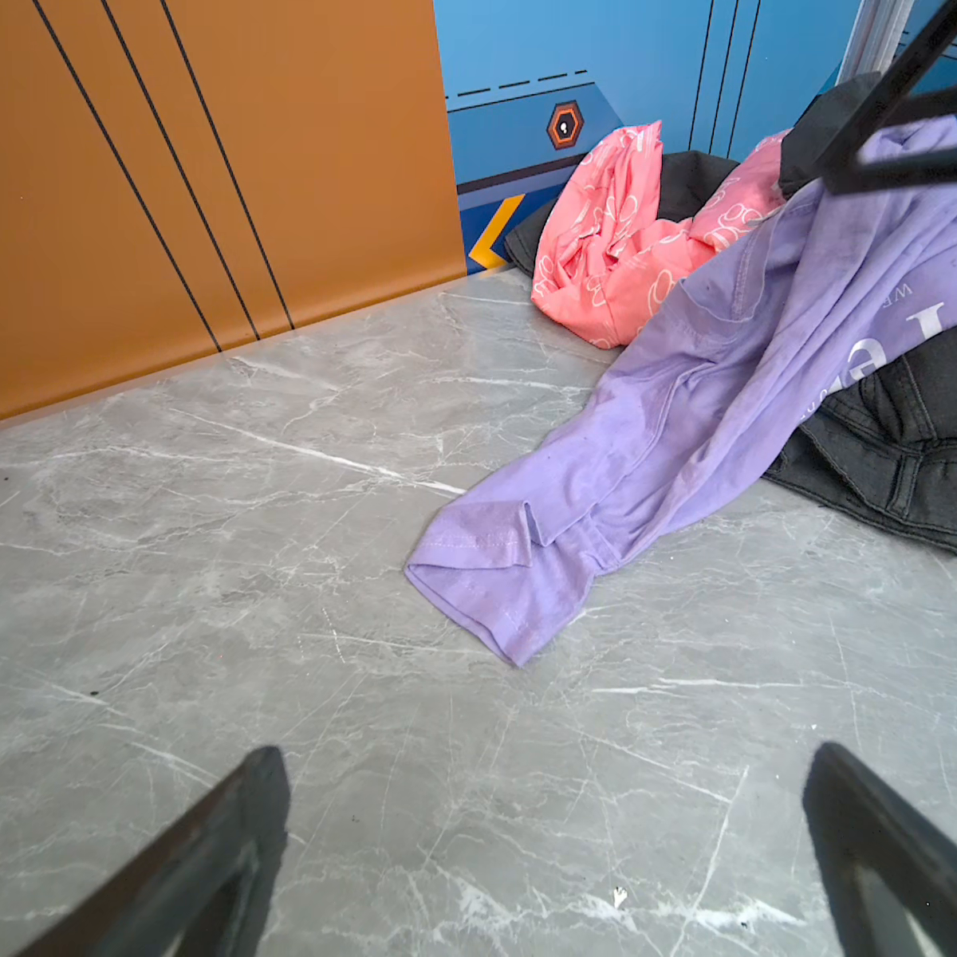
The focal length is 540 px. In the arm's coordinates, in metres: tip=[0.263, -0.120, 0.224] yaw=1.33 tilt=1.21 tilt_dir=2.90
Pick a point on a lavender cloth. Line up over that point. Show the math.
Lavender cloth: pixel (853, 273)
Where the gripper would land: (552, 917)
Offset right in the image ~ 0.215 m
Offset up in the image ~ 0.320 m
Image right, in the arm's axes = (cos(yaw), sin(yaw)) = (cos(1.33), sin(1.33)) = (0.238, 0.971)
Image up, in the arm's axes = (-sin(yaw), cos(yaw)) = (-0.971, 0.238)
Move = offset right * image right + offset up * image up = 0.215 * (0.238, 0.971) + 0.320 * (-0.971, 0.238) = (-0.260, 0.285) m
Target = tip + move = (0.263, -0.120) + (-0.260, 0.285) = (0.003, 0.165) m
Distance to move = sqrt((-0.260)**2 + 0.285**2) = 0.386 m
Already lined up (within 0.02 m)? 0.386 >= 0.02, so no
